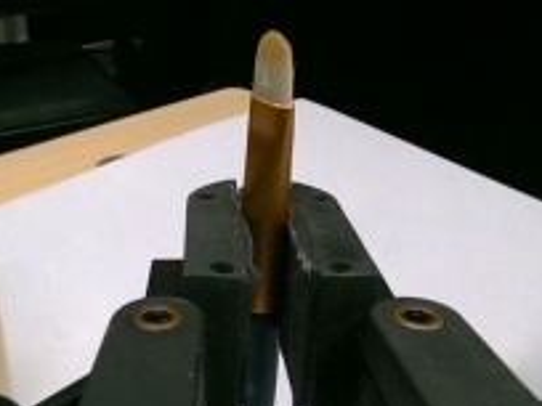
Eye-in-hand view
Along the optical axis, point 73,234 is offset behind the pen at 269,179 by 12.1 inches.
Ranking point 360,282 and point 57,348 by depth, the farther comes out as point 57,348.
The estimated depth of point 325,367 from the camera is 3.3 inches.
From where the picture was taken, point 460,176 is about 22.7 inches away.
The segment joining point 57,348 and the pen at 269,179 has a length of 10.4 inches.
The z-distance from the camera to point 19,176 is 19.4 inches.
